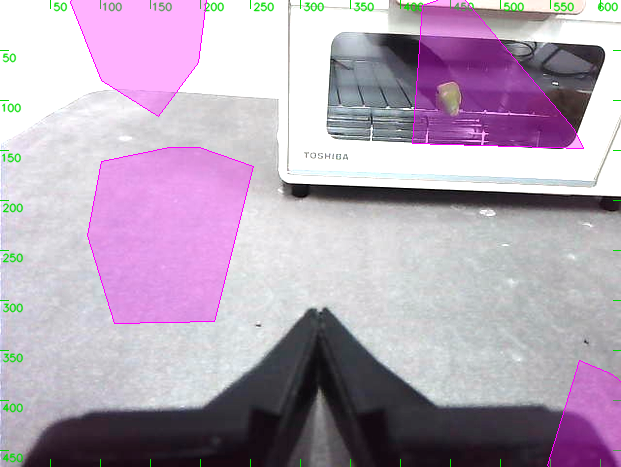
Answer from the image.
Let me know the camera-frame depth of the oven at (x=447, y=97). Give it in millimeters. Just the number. 379
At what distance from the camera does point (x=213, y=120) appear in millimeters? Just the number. 631
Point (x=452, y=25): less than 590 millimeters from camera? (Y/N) Y
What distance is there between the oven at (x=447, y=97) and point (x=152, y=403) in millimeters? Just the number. 320
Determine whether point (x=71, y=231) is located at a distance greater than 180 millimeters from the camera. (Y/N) Y
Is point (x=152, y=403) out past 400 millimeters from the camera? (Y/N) N
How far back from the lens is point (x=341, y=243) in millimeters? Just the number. 379
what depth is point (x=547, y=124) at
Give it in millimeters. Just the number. 391
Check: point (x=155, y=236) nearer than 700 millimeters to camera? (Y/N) Y
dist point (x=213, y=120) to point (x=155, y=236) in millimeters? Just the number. 304
